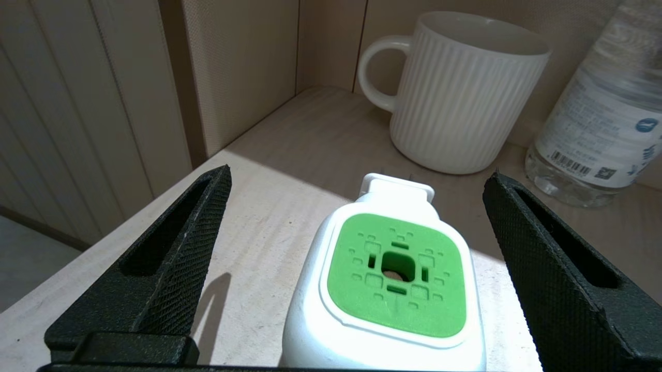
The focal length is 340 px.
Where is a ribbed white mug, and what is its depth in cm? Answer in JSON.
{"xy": [454, 98], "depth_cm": 21.6}
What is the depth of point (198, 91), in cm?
20.4
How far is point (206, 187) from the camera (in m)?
0.109
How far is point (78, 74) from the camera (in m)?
0.536
